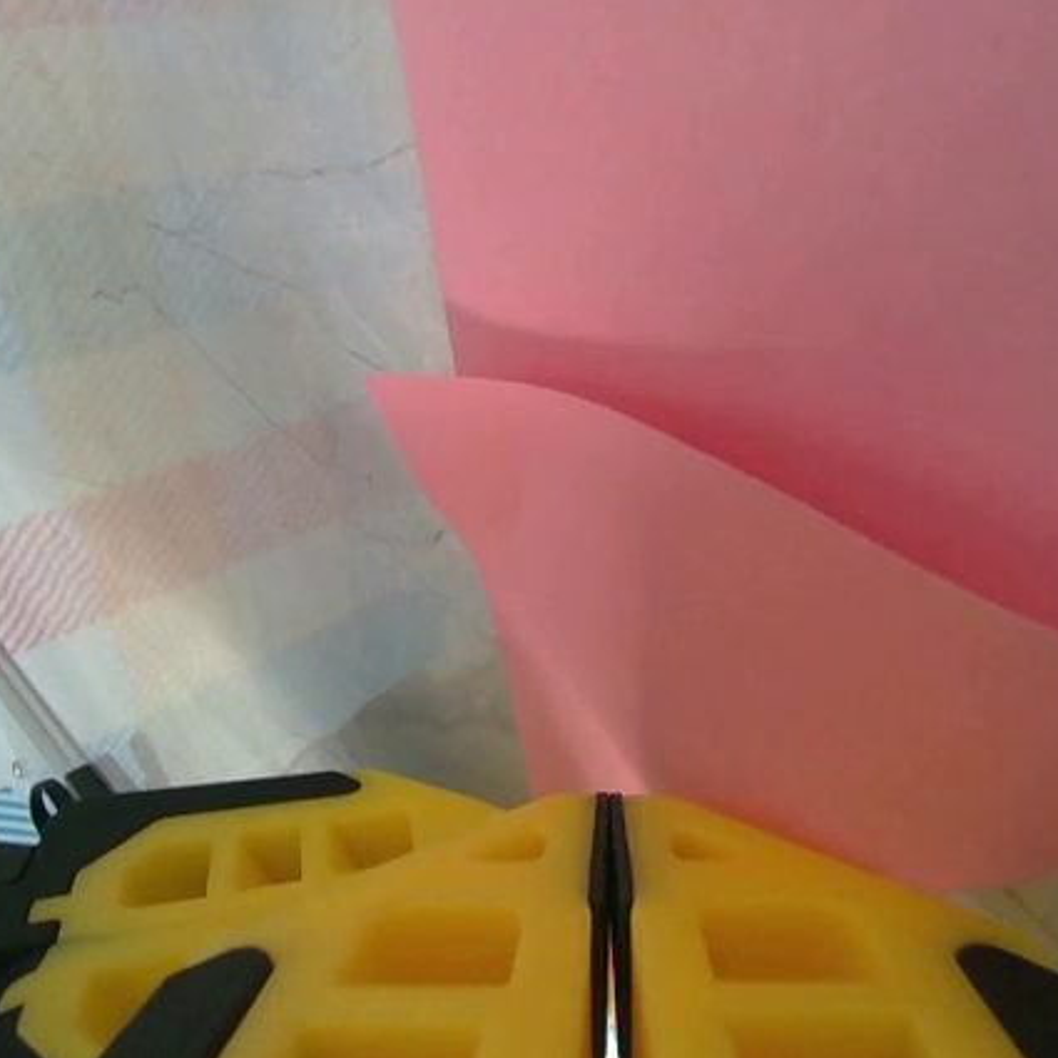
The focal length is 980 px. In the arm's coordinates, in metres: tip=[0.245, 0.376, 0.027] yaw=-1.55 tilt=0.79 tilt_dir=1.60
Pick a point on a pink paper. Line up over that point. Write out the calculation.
Pink paper: pixel (718, 646)
Where the gripper would land: (680, 786)
Offset right in the picture ≈ 0.002 m
Offset up in the picture ≈ 0.018 m
Picture right, in the arm's axes = (cos(yaw), sin(yaw)) = (cos(-1.55), sin(-1.55)) = (0.021, -1.000)
Picture up, in the arm's axes = (-sin(yaw), cos(yaw)) = (1.000, 0.021)
Move = offset right × picture right + offset up × picture up = 0.002 × (0.021, -1.000) + 0.018 × (1.000, 0.021) = (0.018, -0.002) m
Target = tip + move = (0.245, 0.376) + (0.018, -0.002) = (0.263, 0.374) m
Distance to move = √(0.018² + (-0.002)²) = 0.018 m
Lined up before the move (within 0.02 m)? 0.018 < 0.02, so yes
